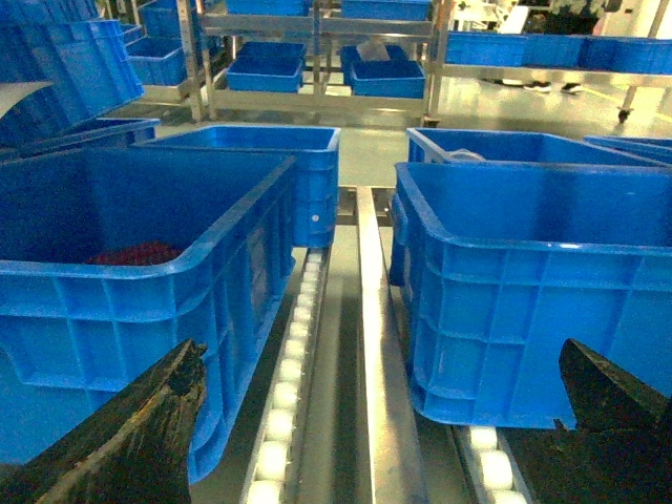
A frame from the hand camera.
Q: How far off is point [132, 290] from whoever took this picture? Reply in plain English.
A: Roughly 23.1 cm.
Q: Please determine whether point [60, 351] is closer to the camera than point [225, 138].
A: Yep
Q: Has point [420, 327] got more than 50 cm of space between it and the camera?
A: Nope
Q: Between point [315, 351] and point [575, 288], which is further from where the shot was taken? Reply in plain English.
A: I'd go with point [315, 351].
Q: How much distance lies between point [132, 290] and point [315, 351], point to point? Reply in plain English.
A: About 28.9 cm.
